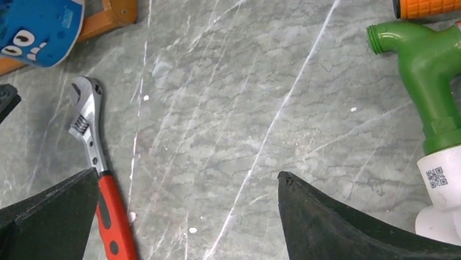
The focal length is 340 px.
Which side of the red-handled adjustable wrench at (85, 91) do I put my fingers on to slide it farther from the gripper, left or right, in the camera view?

right

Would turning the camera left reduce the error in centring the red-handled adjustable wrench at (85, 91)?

yes

